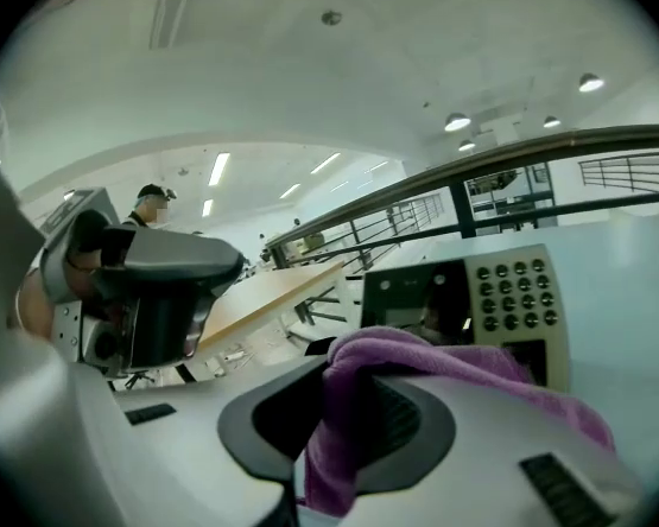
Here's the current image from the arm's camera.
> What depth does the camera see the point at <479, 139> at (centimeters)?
361.4 cm
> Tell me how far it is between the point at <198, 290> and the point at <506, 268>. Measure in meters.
0.224 m
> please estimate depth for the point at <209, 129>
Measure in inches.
51.5 in
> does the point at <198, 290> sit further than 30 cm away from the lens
no
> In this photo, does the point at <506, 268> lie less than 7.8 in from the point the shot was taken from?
yes
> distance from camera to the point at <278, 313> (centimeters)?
65.5 cm
